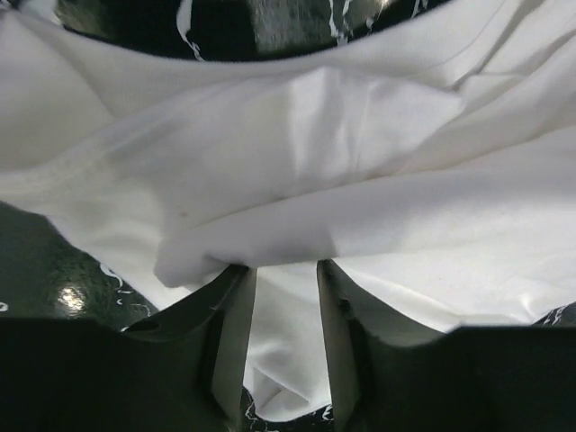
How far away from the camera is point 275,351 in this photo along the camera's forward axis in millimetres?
172

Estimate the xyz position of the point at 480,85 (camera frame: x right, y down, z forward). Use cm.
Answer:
(7.1, -5.0, 13.0)

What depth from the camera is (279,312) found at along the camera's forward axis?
0.17 meters

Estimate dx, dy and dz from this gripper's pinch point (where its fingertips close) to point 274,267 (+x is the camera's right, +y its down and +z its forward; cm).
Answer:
(-0.5, 0.2, 0.3)

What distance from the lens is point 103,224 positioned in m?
0.12

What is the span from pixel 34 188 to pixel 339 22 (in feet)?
0.34

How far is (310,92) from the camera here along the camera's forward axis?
0.362 ft

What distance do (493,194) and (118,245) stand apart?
0.459 feet

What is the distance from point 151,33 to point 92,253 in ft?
0.26

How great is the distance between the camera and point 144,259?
13.7 cm

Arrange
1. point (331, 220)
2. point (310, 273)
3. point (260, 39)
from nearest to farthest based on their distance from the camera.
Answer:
point (260, 39) < point (331, 220) < point (310, 273)

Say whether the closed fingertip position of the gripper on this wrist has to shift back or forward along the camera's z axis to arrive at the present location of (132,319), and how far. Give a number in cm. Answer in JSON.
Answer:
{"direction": "forward", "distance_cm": 1.9}

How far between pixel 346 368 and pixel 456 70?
10.9 centimetres

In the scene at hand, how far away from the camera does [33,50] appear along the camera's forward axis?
90mm

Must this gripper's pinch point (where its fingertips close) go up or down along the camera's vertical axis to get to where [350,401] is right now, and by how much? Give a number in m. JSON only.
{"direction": "down", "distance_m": 0.021}

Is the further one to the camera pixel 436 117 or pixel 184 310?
pixel 436 117

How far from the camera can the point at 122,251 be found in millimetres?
132

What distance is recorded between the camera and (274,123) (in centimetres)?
11.5

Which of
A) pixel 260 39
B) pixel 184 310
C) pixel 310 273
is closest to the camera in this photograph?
pixel 184 310

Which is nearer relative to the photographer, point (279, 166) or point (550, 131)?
point (279, 166)

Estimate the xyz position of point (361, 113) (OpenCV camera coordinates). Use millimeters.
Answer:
(24, -35, 117)

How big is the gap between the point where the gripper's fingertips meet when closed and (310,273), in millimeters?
13

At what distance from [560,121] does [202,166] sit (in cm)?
14.6

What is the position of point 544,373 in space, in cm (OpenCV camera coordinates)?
(2.3, 1.4, 3.1)

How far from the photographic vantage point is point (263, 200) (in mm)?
132

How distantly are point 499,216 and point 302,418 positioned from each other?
266mm
